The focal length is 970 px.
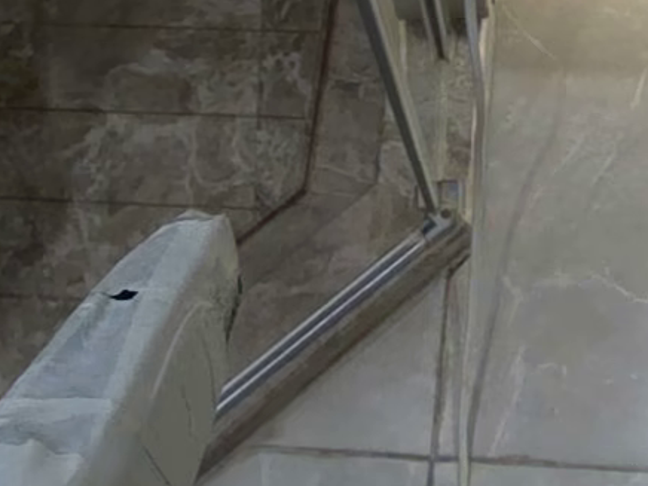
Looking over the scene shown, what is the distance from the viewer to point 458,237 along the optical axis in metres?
0.655

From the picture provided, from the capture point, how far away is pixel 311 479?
636mm

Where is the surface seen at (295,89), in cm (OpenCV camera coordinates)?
(-1.8, -11.1, 72.3)

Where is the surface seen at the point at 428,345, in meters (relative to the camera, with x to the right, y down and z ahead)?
(0.071, 0.069, 0.653)

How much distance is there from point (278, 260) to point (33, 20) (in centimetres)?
27.4

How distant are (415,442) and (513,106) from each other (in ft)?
0.835

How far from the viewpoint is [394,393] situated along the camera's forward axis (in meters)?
0.646

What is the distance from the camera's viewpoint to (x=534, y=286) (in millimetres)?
655

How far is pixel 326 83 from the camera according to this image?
722mm

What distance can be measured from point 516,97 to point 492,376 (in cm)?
21.0

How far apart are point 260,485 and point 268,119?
0.258m

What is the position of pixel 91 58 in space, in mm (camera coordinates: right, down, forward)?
(-164, -134, 757)

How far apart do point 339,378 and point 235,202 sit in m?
0.143

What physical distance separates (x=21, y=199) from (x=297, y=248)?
19.6cm

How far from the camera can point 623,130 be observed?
68.3 cm

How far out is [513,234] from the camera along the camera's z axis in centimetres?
67.0

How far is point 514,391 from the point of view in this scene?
633 millimetres

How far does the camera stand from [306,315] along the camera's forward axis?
650mm
